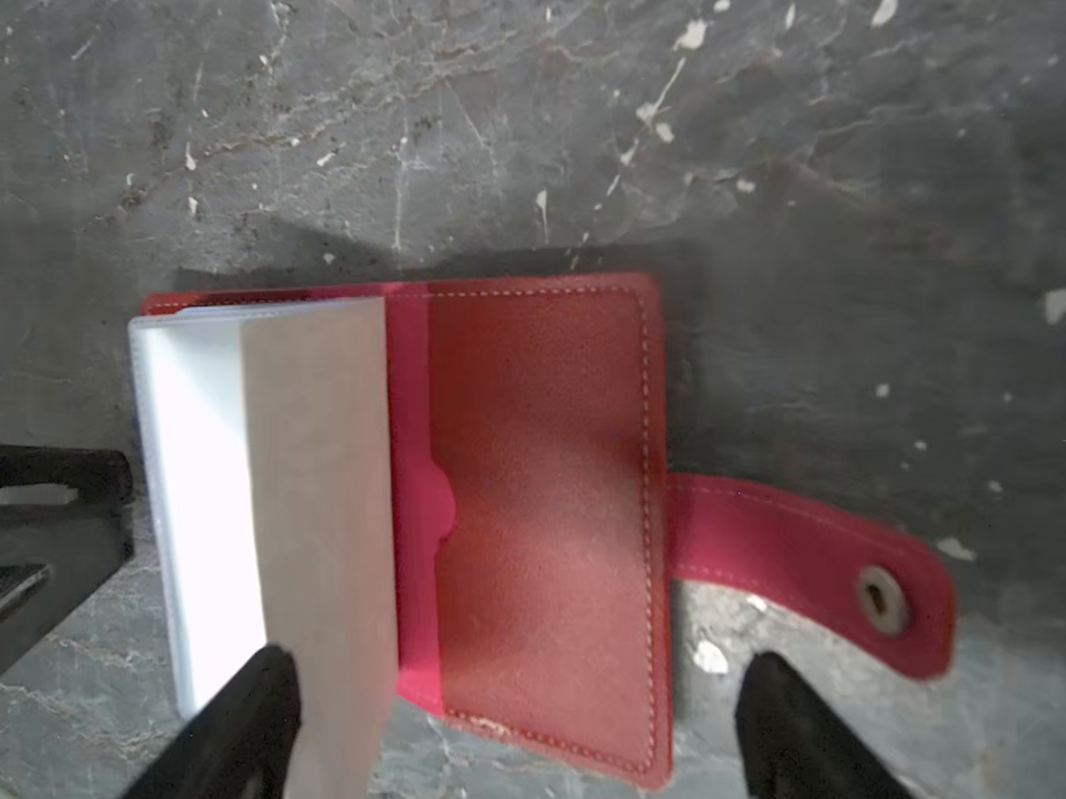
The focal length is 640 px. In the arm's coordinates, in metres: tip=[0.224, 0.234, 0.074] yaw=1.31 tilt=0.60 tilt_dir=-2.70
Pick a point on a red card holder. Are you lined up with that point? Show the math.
Red card holder: at (550, 524)
Going straight down, the gripper lands at: (612, 545)
Gap right in the picture ~ -0.015 m
Gap up in the picture ~ 0.002 m
Picture right, in the arm's axes = (cos(yaw), sin(yaw)) = (cos(1.31), sin(1.31)) = (0.258, 0.966)
Picture up, in the arm's axes = (-sin(yaw), cos(yaw)) = (-0.966, 0.258)
Move = gap right * picture right + gap up * picture up = -0.015 * (0.258, 0.966) + 0.002 * (-0.966, 0.258) = (-0.006, -0.014) m
New position = tip + move = (0.224, 0.234) + (-0.006, -0.014) = (0.218, 0.220) m
Length of the move = sqrt((-0.006)**2 + (-0.014)**2) = 0.015 m
Lined up (within 0.02 m)? 0.015 < 0.02, so yes
